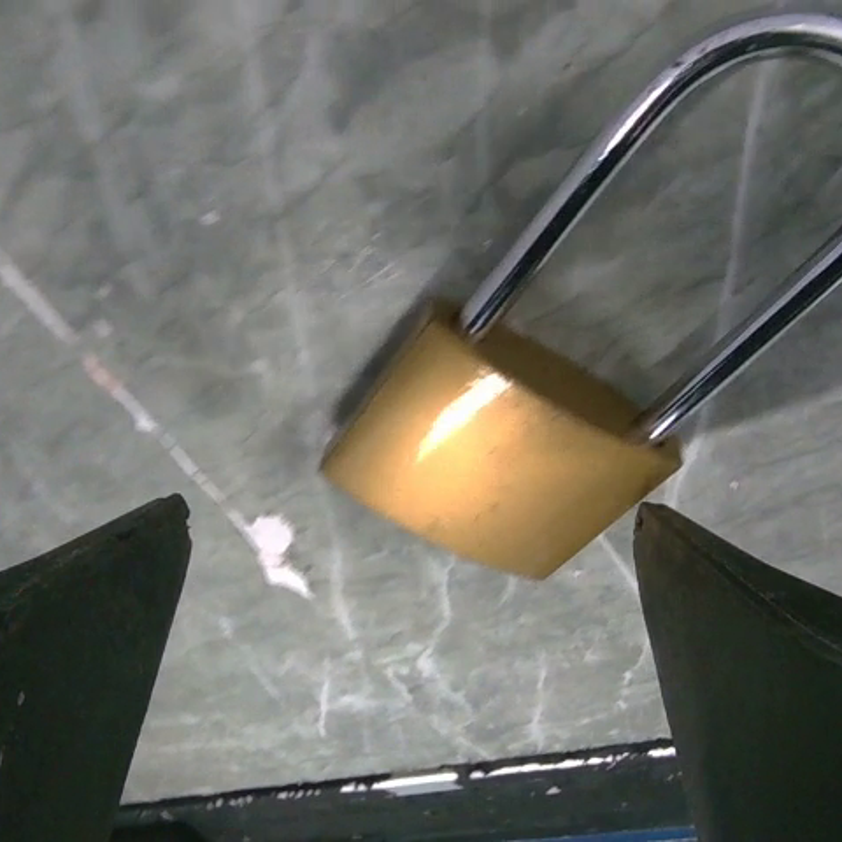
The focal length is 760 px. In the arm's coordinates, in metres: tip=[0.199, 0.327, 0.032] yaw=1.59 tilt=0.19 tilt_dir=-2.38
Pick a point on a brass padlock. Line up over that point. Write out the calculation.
Brass padlock: at (492, 448)
Spot straight below the gripper: (408, 507)
Offset right in the picture ≈ 0.015 m
Offset up in the picture ≈ 0.017 m
Picture right, in the arm's axes = (cos(yaw), sin(yaw)) = (cos(1.59), sin(1.59)) = (-0.019, 1.000)
Picture up, in the arm's axes = (-sin(yaw), cos(yaw)) = (-1.000, -0.019)
Move = offset right · picture right + offset up · picture up = 0.015 · (-0.019, 1.000) + 0.017 · (-1.000, -0.019) = (-0.017, 0.015) m
Target = tip + move = (0.199, 0.327) + (-0.017, 0.015) = (0.182, 0.342) m
Distance to move = √((-0.017)² + 0.015²) = 0.023 m
Lined up before the move (within 0.02 m)? 0.023 ≥ 0.02, so no
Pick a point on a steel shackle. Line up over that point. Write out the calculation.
Steel shackle: at (818, 35)
Spot straight below the gripper: (408, 507)
Offset right in the picture ≈ 0.057 m
Offset up in the picture ≈ 0.083 m
Picture right, in the arm's axes = (cos(yaw), sin(yaw)) = (cos(1.59), sin(1.59)) = (-0.019, 1.000)
Picture up, in the arm's axes = (-sin(yaw), cos(yaw)) = (-1.000, -0.019)
Move = offset right · picture right + offset up · picture up = 0.057 · (-0.019, 1.000) + 0.083 · (-1.000, -0.019) = (-0.084, 0.055) m
Target = tip + move = (0.199, 0.327) + (-0.084, 0.055) = (0.115, 0.382) m
Distance to move = √((-0.084)² + 0.055²) = 0.100 m
Lined up before the move (within 0.02 m)? 0.100 ≥ 0.02, so no
